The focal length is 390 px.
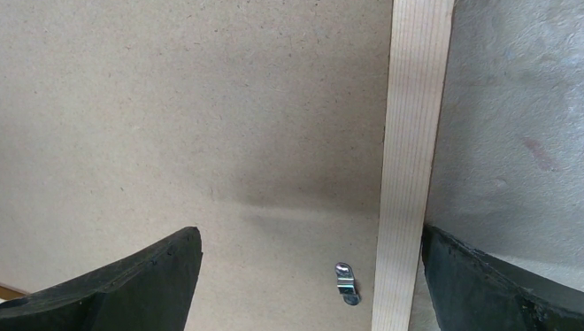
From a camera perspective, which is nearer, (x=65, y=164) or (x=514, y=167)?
(x=514, y=167)

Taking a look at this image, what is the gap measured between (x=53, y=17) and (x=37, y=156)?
85 mm

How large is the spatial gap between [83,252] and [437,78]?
23.2 cm

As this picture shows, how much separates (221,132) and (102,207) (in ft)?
0.324

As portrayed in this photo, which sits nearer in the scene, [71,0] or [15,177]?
[71,0]

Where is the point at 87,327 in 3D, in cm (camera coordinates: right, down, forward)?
(-3.9, 3.1, 7.5)

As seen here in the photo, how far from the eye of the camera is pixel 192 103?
6.20 inches

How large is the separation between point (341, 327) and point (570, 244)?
0.359ft

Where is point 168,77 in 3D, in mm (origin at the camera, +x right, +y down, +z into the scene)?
(-49, -35, 156)

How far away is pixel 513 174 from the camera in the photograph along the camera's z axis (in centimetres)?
12.4

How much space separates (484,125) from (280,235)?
98 millimetres

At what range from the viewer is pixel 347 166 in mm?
144

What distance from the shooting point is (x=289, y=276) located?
7.32 inches

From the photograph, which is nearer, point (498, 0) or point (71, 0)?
point (498, 0)

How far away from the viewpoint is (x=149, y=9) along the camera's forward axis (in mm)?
144

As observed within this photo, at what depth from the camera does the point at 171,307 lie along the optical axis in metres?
0.118

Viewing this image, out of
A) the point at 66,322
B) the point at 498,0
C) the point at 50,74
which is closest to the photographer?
the point at 66,322

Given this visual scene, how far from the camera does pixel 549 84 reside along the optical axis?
0.107 meters

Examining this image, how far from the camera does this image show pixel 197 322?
237 millimetres

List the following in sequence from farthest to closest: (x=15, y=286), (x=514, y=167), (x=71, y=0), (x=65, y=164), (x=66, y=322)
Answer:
(x=15, y=286) → (x=65, y=164) → (x=71, y=0) → (x=514, y=167) → (x=66, y=322)

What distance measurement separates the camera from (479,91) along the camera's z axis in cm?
11.6

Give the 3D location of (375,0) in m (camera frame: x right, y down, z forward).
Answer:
(0.025, -0.049, 0.114)

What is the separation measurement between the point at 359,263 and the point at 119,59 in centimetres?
13.1
